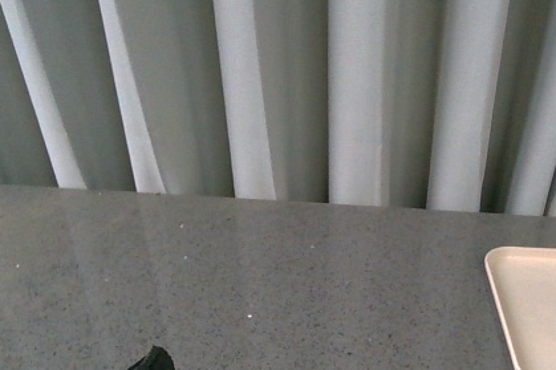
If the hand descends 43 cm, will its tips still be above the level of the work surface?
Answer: No.
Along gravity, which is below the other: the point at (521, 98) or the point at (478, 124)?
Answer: point at (478, 124)
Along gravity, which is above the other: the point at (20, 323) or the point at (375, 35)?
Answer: point at (375, 35)
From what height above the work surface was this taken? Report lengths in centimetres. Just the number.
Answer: 30
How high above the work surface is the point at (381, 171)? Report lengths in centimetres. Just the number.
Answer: 5
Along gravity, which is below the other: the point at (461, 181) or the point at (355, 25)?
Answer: point at (461, 181)
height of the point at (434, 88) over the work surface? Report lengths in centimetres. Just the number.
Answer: 15
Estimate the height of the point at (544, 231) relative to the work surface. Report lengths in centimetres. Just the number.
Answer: 0
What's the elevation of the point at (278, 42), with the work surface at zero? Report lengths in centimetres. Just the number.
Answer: 20
